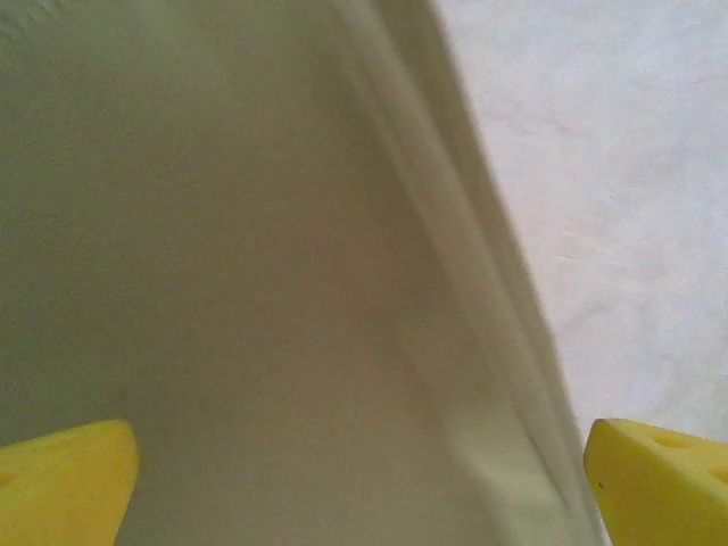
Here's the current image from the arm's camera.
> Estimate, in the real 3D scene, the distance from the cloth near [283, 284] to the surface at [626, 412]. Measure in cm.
About 19.8 centimeters
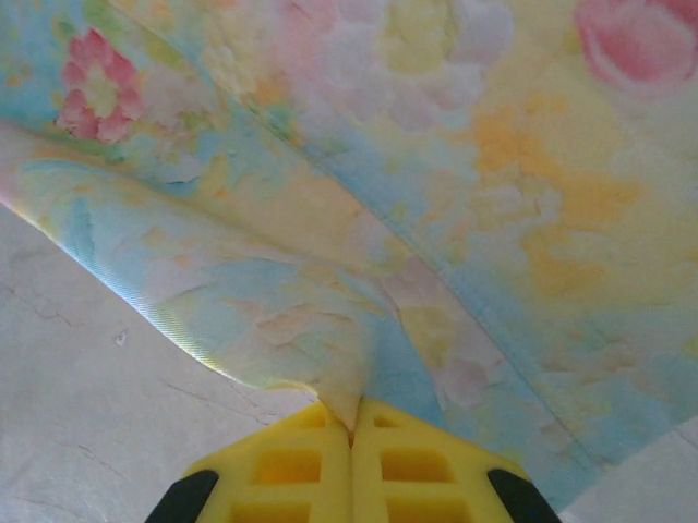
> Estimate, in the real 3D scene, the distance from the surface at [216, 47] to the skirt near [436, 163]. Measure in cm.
About 9.8 centimeters
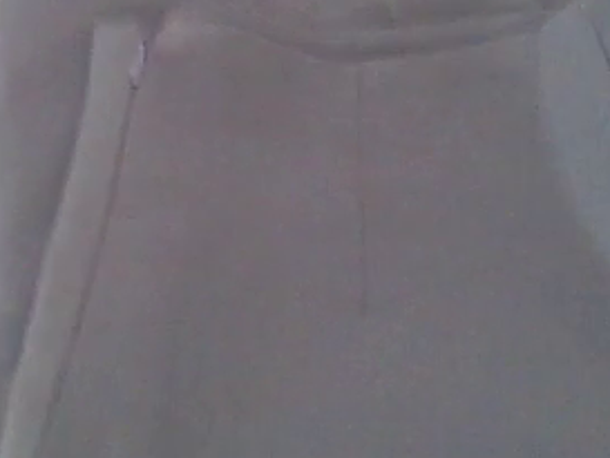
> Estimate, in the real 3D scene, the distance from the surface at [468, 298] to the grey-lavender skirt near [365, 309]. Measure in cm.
About 3.1 centimeters
